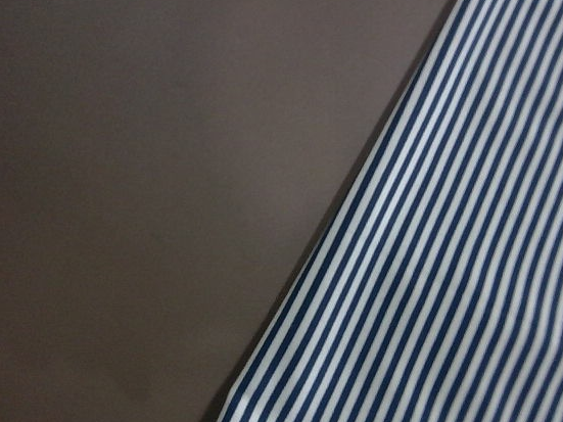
Q: Where along the depth axis is the spot at [138, 299], counting from the camera? No need to be exact.
A: 8 in
Q: In the actual world, the spot at [469, 359] is how far from the spot at [138, 299]? No need to be exact.
A: 6 in
Q: If you measured straight from the spot at [140, 371] to the spot at [327, 241] with a ruler, what would you get? No need to be exact.
A: 4 in
Q: Depth to the spot at [469, 359], please. No need to be exact.
A: 8 in
Q: What is the depth value of the spot at [246, 388]? No need to be exact.
A: 8 in
Q: How far into the scene is the spot at [96, 235], counting from the camera? No need to be exact.
A: 8 in
Q: depth from camera for the spot at [140, 371]
No need to be exact.
A: 8 in
